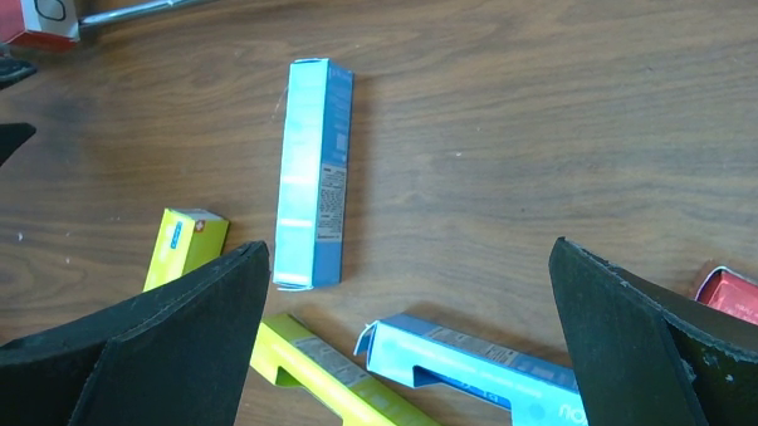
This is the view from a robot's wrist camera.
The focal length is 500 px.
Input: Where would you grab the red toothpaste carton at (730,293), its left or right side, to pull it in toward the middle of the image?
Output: Left.
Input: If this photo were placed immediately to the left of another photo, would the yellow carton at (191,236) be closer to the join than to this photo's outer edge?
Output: No.
